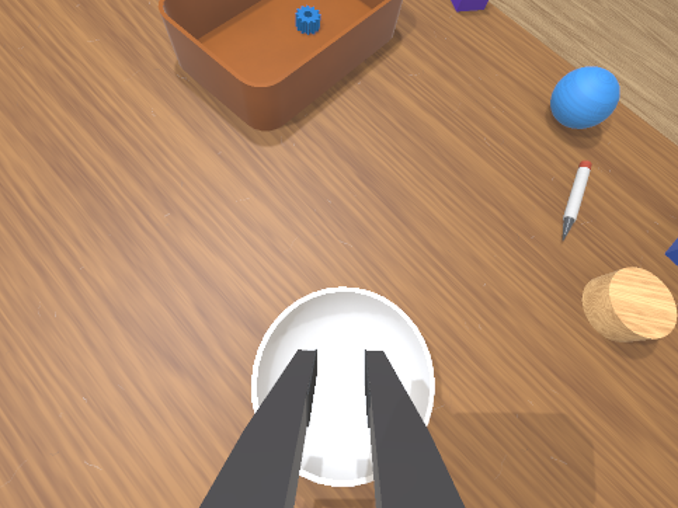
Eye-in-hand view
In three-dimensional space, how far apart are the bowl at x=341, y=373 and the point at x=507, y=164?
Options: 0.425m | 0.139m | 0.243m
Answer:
0.243m
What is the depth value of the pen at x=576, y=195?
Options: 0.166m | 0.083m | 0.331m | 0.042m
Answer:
0.331m
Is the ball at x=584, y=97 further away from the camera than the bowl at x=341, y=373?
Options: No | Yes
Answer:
Yes
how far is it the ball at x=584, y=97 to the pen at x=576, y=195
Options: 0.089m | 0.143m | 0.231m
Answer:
0.089m
